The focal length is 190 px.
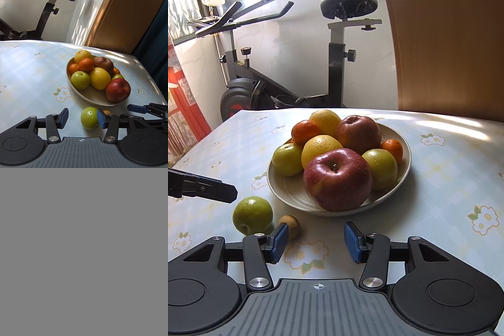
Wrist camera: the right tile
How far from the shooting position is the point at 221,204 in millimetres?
257

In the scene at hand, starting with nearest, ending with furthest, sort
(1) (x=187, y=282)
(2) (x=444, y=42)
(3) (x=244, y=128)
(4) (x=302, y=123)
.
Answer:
(1) (x=187, y=282)
(4) (x=302, y=123)
(2) (x=444, y=42)
(3) (x=244, y=128)

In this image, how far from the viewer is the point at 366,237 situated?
103mm

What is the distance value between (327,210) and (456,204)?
15.3cm

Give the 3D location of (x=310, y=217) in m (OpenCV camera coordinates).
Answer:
(-0.029, 0.057, 0.218)

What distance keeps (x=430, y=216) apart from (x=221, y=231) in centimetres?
26.2

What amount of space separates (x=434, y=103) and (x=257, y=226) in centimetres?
43.6

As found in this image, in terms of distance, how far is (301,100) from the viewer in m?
0.673

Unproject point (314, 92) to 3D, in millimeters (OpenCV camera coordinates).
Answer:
(-126, -471, 1138)

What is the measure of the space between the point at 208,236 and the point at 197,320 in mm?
238

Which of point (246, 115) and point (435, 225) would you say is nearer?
point (435, 225)

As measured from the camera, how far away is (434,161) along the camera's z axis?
0.838 ft

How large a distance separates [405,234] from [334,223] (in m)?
0.077

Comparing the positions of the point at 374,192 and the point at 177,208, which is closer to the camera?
the point at 374,192

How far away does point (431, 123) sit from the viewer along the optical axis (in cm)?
33.8

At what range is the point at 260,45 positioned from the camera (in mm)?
982

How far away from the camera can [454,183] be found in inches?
8.58

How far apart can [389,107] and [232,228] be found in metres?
1.047

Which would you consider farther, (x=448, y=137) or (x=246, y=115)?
(x=246, y=115)

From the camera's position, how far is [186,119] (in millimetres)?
679

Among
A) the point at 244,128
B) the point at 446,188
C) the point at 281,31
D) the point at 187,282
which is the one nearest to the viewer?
the point at 187,282

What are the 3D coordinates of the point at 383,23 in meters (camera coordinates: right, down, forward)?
(0.255, -0.720, 0.744)

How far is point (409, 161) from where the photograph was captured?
222 millimetres
